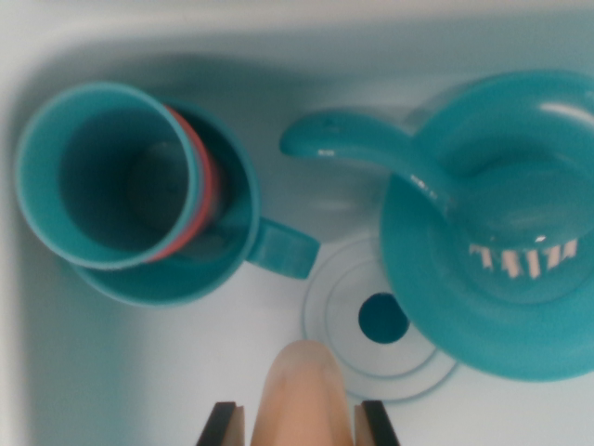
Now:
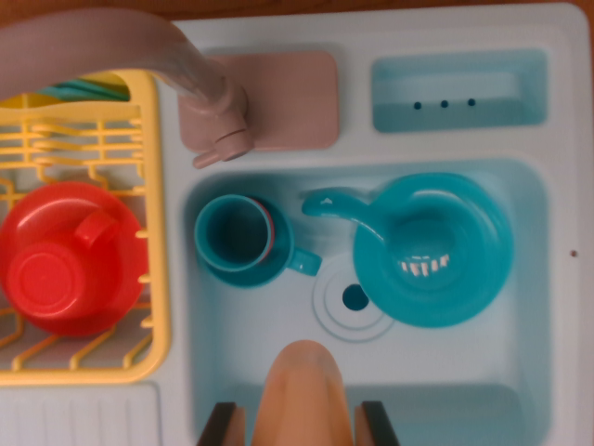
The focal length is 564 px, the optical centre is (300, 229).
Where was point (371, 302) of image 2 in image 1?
[414, 327]
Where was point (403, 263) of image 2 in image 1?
[483, 249]
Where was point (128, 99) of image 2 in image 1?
out of view
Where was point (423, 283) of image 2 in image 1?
[518, 291]
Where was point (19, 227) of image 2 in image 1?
out of view
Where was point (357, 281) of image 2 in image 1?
[388, 286]
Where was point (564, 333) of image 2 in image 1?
out of view
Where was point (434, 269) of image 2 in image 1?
[551, 263]
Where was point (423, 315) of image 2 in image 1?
[519, 353]
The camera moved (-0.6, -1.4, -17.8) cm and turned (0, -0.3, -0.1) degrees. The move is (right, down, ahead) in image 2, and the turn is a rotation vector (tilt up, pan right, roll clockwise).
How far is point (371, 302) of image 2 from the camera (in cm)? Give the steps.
Match in image 1: (414, 327)
Lens distortion: small
Without the rotation = (414, 327) rotated by (0, 0.3, 0.1) degrees = (417, 327)
Shift in x = 417 - 371 = 46 px
Pixels from centre = 417 - 300 = 117 px
Depth = (focal length * move right - pixels from centre * move ahead) / shift = (564 * (-0.6) - 117 * (-17.8)) / 46 = (-338.4 - (-2082.6)) / 46 = 1744.2 / 46 = 37.9 cm
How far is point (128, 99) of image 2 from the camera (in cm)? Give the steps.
Match in image 1: out of view, so can't triangulate
Depth by eye ~ 32.9 cm
